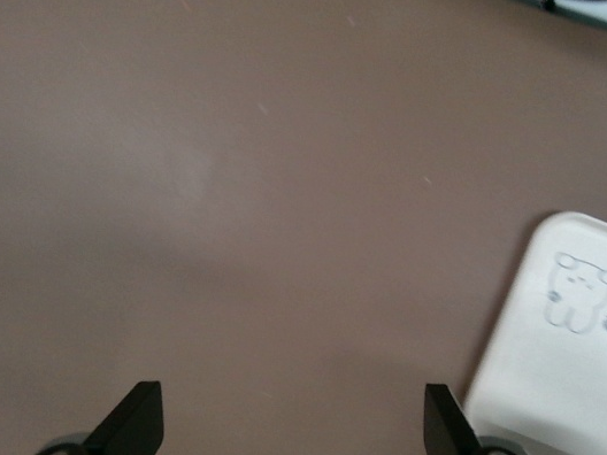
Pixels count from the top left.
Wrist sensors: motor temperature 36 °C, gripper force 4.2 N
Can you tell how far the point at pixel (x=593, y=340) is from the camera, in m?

0.373 m

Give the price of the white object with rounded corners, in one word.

Unknown

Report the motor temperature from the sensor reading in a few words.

It is 36 °C.

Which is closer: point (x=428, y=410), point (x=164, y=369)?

point (x=428, y=410)

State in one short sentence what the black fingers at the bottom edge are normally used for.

They are used for gripping and holding objects.

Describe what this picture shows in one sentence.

A plain brown surface with a white, round-cornered object bearing a cartoon bear drawing at the right, a partly visible object in the top right corner, and two black gripper fingers at the bottom edge.

